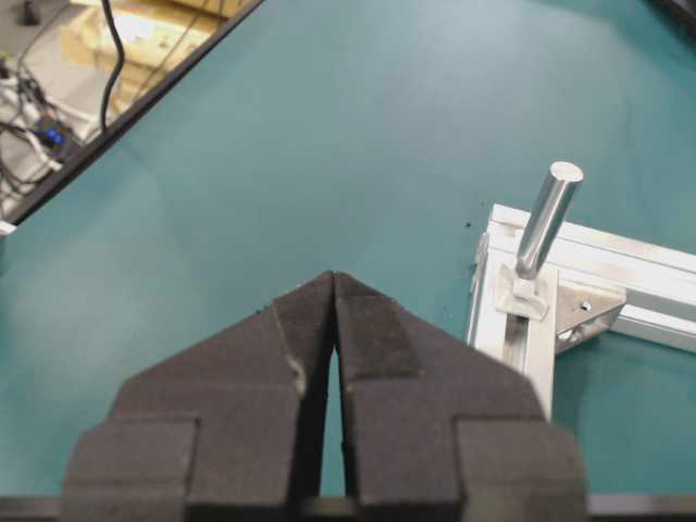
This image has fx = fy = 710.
Q: camera to point x=531, y=74 distance pls
(Unit: cm) A rough figure will do. Format: JSON
A: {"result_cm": 43}
Q: I'd like to know which is nearer the camera: point x=594, y=326 or point x=551, y=145. Format: JSON
A: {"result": "point x=594, y=326"}
Q: I'm checking: point x=385, y=171 further than 20cm from the camera? Format: JSON
A: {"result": true}
Q: From the camera, how far is point x=191, y=224 (cm)? A rough figure will do. Format: JSON
A: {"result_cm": 32}
